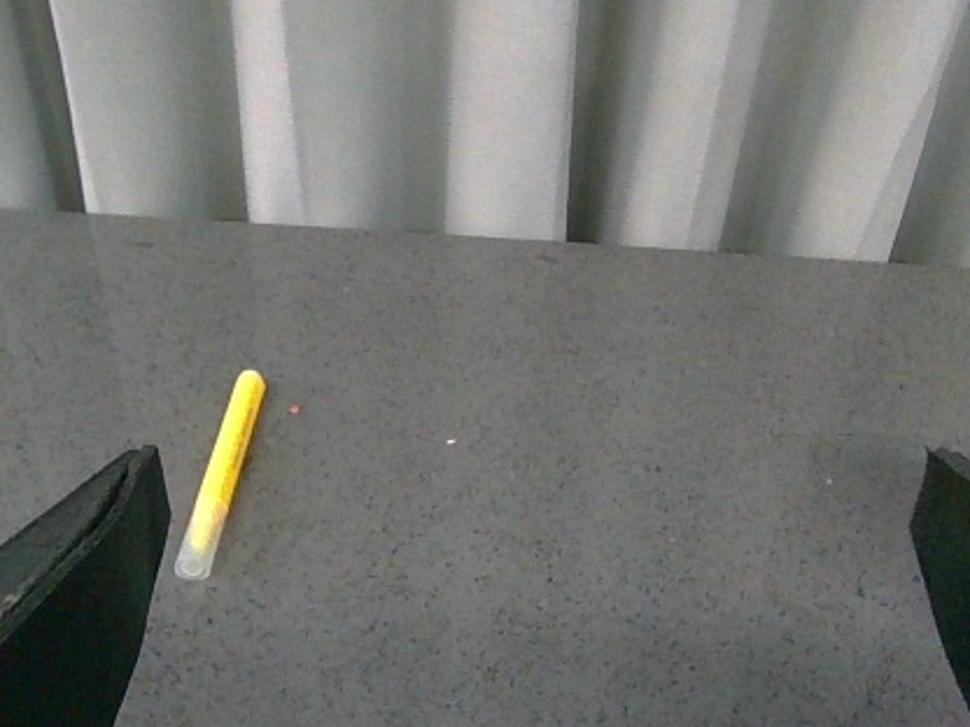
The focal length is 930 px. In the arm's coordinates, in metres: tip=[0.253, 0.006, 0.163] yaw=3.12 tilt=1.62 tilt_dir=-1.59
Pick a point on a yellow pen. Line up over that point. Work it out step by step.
Yellow pen: pixel (225, 469)
Going straight down, the gripper lands: below the picture
Gap right in the picture ≈ -0.106 m
Gap up in the picture ≈ 0.270 m
Picture right, in the arm's axes = (cos(yaw), sin(yaw)) = (cos(3.12), sin(3.12)) = (-1.000, 0.022)
Picture up, in the arm's axes = (-sin(yaw), cos(yaw)) = (-0.022, -1.000)
Move = gap right × picture right + gap up × picture up = -0.106 × (-1.000, 0.022) + 0.270 × (-0.022, -1.000) = (0.100, -0.272) m
New position = tip + move = (0.253, 0.006) + (0.100, -0.272) = (0.353, -0.266) m
Length of the move = √(0.100² + (-0.272)²) = 0.290 m
Lined up before moving (within 0.02 m)? 0.290 ≥ 0.02, so no
